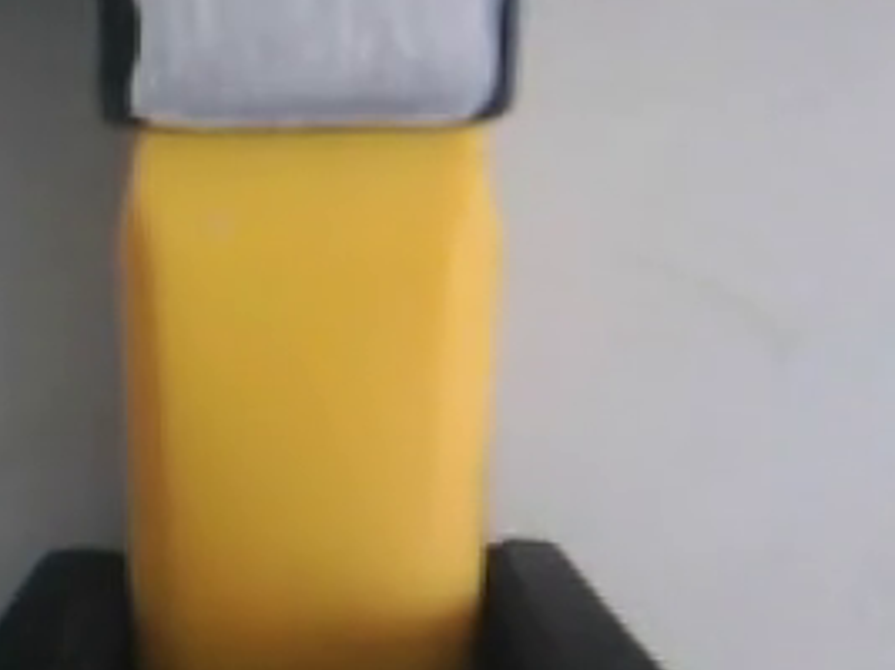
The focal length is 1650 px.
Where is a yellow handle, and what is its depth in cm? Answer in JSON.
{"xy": [306, 273], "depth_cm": 9.6}
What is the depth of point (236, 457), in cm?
9.6
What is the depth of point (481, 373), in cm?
9.8
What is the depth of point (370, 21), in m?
0.093
